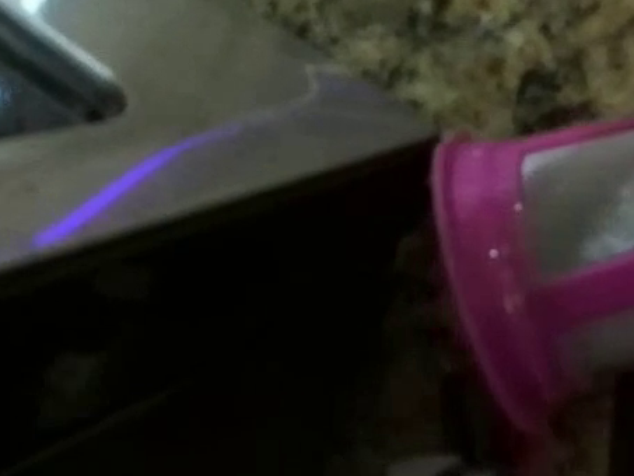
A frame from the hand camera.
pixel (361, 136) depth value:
6 in
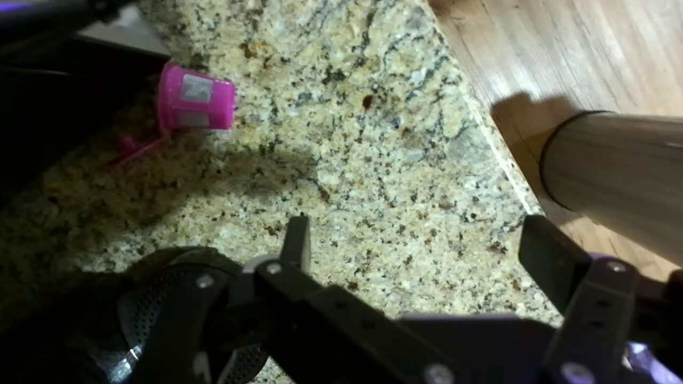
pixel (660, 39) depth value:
42 in
